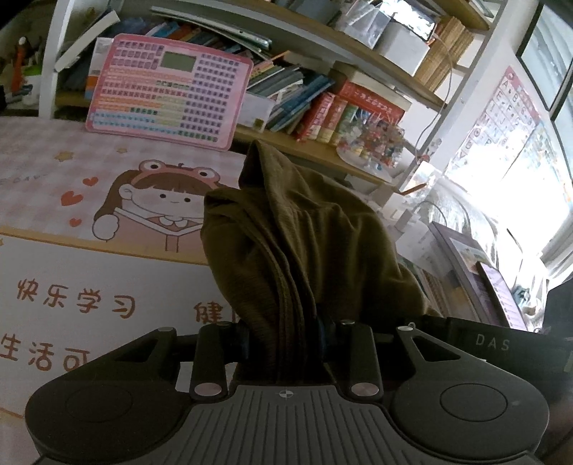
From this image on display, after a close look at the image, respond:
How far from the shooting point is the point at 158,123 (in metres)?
0.438

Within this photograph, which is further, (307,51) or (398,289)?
(307,51)

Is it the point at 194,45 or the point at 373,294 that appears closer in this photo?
the point at 373,294

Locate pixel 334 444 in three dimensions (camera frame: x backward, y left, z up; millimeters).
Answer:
(-42, -9, -39)

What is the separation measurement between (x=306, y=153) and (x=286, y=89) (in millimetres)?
165

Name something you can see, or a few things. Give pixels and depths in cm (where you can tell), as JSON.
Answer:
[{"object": "pink keyboard-style learning board", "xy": [168, 89], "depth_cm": 42.1}, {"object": "bookshelf", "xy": [322, 107], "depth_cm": 58.5}, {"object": "wall chart", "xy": [501, 118]}, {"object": "olive-brown ribbed garment", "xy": [304, 243], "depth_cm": 14.4}, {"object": "pink desk mat", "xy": [72, 179], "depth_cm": 28.3}]

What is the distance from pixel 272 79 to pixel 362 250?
0.530 m

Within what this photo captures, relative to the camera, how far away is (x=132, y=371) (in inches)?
2.39

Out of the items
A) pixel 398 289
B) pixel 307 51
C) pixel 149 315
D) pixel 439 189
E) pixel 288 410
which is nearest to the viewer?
pixel 288 410

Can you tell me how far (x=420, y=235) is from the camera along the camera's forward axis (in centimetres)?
47.4

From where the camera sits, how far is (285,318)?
11.4 cm

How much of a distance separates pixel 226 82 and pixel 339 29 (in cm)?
25.4

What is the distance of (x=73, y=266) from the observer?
0.209 metres

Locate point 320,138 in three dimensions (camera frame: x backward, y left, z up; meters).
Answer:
(-0.707, -0.092, 0.301)

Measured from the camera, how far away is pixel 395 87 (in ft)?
1.881

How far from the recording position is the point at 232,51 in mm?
449

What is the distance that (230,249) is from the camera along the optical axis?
5.12 inches

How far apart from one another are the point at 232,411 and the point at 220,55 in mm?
592
